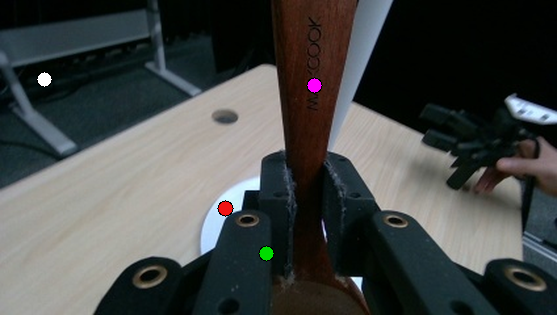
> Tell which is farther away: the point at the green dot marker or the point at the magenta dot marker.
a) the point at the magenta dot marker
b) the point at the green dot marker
a
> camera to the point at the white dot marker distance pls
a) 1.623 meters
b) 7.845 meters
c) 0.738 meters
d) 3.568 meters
a
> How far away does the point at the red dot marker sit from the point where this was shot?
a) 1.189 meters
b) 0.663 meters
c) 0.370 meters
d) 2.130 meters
c
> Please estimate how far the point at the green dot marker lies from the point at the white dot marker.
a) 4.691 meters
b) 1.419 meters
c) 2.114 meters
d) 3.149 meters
c
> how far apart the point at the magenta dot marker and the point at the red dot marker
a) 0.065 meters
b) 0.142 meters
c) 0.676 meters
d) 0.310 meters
d
